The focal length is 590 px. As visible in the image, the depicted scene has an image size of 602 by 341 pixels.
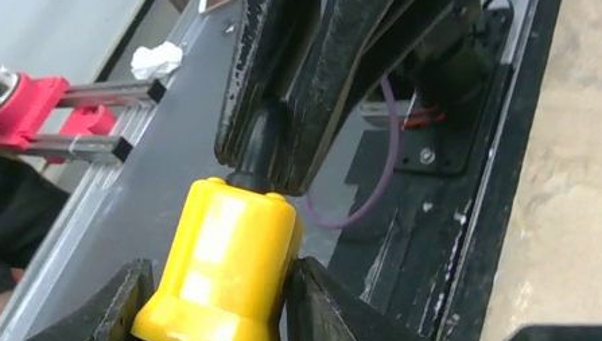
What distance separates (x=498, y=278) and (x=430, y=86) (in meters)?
0.181

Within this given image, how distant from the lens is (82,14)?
278.8 cm

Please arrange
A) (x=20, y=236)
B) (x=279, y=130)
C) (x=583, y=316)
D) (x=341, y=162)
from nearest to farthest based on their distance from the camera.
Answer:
(x=279, y=130), (x=583, y=316), (x=341, y=162), (x=20, y=236)

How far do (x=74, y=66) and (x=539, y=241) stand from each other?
2.703 meters

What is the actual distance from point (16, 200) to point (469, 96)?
892mm

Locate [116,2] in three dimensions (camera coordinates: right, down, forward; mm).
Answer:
(-972, -885, 2937)

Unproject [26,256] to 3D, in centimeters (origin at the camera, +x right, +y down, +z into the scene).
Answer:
(-51.1, 16.1, 104.1)

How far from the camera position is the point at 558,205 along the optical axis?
1.580 feet

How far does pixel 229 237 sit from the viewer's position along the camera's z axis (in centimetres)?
11.6

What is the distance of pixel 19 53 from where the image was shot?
100.33 inches

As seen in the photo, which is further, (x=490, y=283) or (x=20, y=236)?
(x=20, y=236)

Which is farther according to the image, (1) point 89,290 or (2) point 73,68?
(2) point 73,68

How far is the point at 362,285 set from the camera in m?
0.522

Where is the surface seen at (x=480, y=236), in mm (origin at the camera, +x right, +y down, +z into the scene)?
(144, 53, 501)

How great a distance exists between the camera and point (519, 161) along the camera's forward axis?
20.56 inches

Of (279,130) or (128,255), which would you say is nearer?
(279,130)

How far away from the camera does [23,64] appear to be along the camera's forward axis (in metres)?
2.567

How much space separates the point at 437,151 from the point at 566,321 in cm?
18.3

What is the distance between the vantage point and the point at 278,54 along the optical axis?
131 millimetres

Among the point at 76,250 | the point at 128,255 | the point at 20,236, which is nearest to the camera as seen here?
the point at 128,255

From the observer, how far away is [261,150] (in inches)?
5.11

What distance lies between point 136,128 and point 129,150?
4.8 cm

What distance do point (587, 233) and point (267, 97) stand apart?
0.396 m
